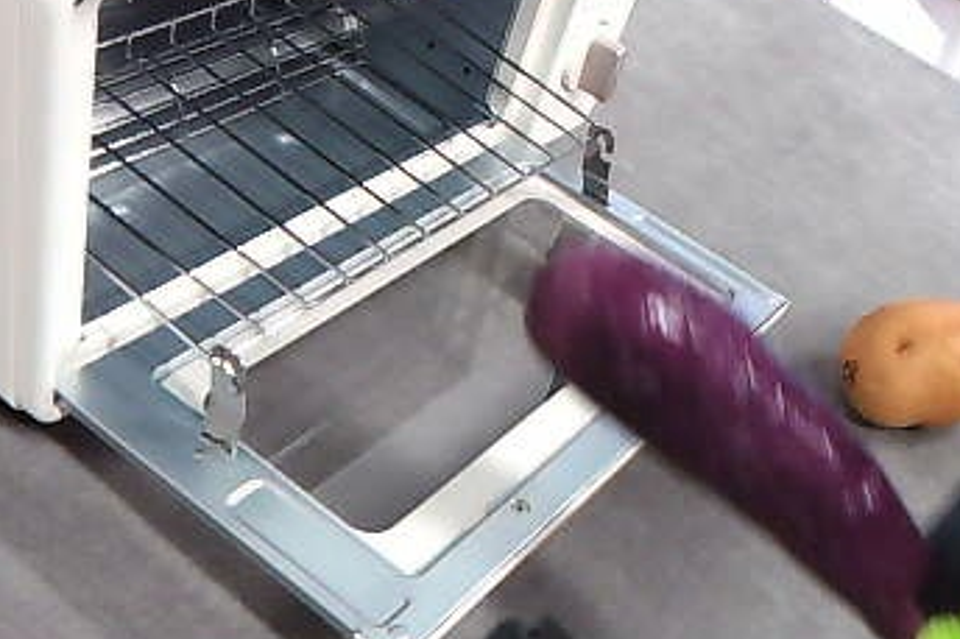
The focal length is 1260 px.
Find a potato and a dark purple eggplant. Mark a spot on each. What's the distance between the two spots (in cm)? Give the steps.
Potato: at (925, 361), depth ≈ 59.3 cm
Dark purple eggplant: at (637, 336), depth ≈ 31.9 cm
Difference in the image plane ≈ 15.8 cm
Depth difference = 59.3 − 31.9 = 27.4 cm
Total distance = √(difference in the image plane² + depth difference²) = √(15.8² + 27.4²) = 31.6 cm
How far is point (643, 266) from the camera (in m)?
0.33
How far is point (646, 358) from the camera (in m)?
0.32
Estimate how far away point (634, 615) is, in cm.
50.2
